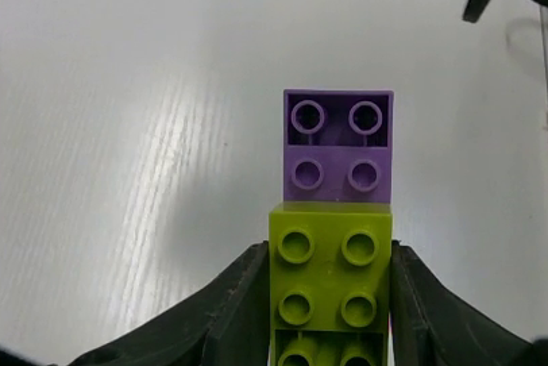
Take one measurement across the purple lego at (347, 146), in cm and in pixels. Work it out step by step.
Actual size ≈ 3.0 cm
Edges: (285, 145), (391, 147)
Apparent size = √((391 - 285)² + (147 - 145)²) = 106 px
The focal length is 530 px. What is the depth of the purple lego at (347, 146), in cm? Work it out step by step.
Distance = focal length × actual size / apparent size = 530 × 3.0 / 106 = 15.0 cm
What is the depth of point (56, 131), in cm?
32.4
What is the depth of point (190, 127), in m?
0.354
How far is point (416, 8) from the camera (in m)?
0.458
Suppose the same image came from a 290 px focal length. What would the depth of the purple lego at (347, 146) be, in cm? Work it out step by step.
Distance = focal length × actual size / apparent size = 290 × 3.0 / 106 = 8.2 cm
